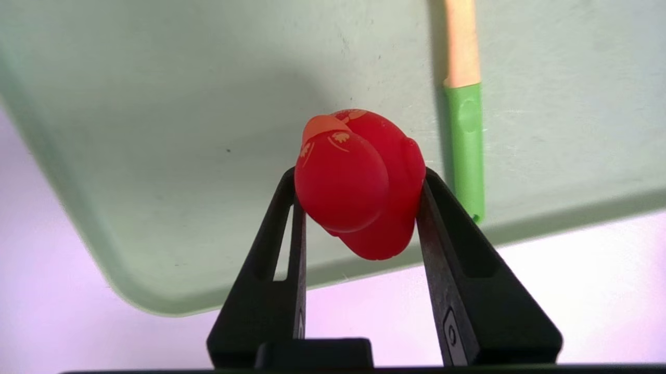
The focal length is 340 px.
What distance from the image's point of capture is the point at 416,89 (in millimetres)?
168

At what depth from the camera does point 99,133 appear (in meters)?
0.173

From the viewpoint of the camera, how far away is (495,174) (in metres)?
0.184

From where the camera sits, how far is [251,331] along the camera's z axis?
68 mm

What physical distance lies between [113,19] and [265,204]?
0.377 ft

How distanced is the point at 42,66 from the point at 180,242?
0.111 metres

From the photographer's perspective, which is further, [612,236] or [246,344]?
[612,236]

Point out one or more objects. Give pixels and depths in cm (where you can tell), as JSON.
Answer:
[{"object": "green tray", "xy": [156, 156], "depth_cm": 17.8}, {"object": "small red rubber duck", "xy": [343, 178]}]

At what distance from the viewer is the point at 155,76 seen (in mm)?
164

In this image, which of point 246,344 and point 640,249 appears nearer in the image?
point 246,344

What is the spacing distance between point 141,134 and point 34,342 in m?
0.170

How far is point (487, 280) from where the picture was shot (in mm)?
75

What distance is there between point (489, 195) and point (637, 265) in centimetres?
11.2

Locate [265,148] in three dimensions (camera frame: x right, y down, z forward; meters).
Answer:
(-0.034, -0.019, 0.177)

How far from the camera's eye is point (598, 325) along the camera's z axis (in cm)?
22.4

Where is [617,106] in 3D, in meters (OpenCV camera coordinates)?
(0.149, -0.040, 0.172)

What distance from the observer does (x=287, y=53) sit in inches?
6.35
